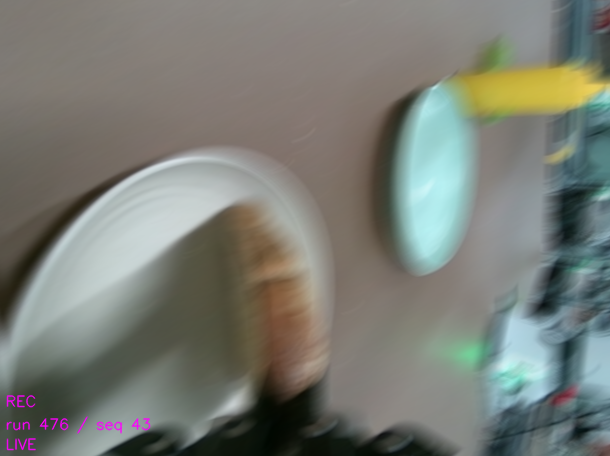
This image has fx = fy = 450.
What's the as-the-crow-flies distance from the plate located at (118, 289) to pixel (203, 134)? Roughly 9.4 cm in a straight line.
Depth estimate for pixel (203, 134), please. 24.9 cm or so.
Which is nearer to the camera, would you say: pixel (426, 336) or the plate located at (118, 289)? Looks like the plate located at (118, 289).
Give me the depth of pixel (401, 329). The depth is 50.7 cm.
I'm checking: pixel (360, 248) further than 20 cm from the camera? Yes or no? Yes.
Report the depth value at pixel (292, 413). It's roughly 13.2 cm from the lens.
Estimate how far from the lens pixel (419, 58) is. About 46.7 cm.
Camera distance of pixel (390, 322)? 47.8 cm, roughly.
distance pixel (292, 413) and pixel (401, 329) About 39.7 cm apart.
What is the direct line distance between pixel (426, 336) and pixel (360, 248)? Roughly 23.3 cm.
